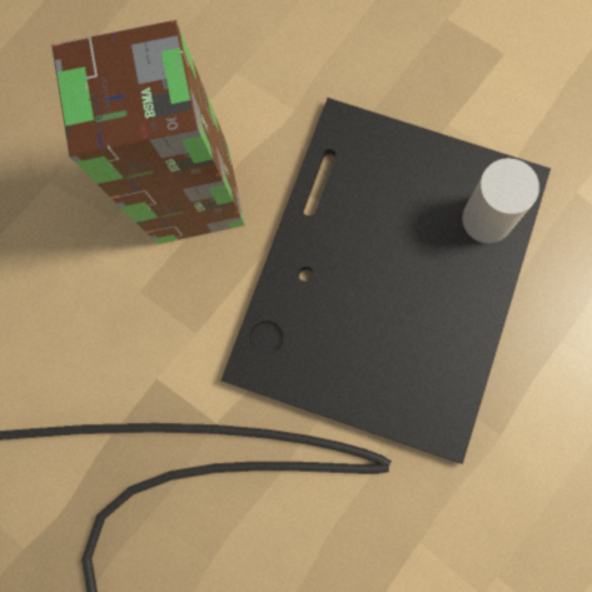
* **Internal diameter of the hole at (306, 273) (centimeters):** 0.9 cm
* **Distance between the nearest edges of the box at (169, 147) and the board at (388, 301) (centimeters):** 2.1 cm
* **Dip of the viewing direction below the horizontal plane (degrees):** 78 deg
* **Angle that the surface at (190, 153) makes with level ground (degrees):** 90 deg
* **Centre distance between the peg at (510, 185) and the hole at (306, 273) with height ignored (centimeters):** 11.6 cm
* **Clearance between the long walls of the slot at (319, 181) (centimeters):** 0.8 cm
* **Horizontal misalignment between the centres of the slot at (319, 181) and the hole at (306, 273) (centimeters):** 5.9 cm
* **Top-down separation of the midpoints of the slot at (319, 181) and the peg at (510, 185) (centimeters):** 10.5 cm
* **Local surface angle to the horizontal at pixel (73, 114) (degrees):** 0 deg
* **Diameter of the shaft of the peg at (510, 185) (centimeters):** 3.1 cm
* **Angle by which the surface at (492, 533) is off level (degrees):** 0 deg
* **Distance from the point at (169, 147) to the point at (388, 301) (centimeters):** 16.1 cm
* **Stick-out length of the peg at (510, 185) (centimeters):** 5.6 cm
